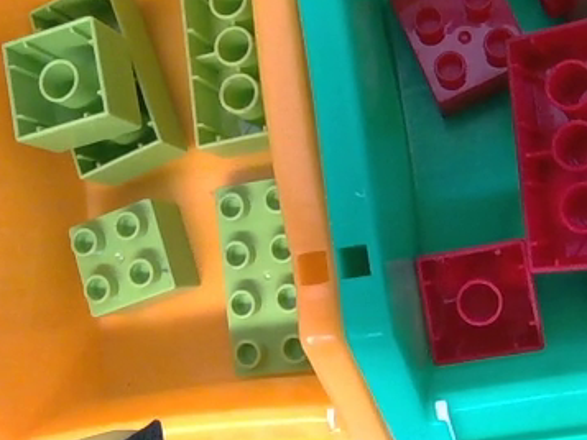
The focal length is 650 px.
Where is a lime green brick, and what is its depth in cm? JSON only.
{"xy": [134, 252], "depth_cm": 21.1}
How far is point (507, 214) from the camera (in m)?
0.21
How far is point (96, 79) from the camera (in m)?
0.20
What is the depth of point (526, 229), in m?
0.17
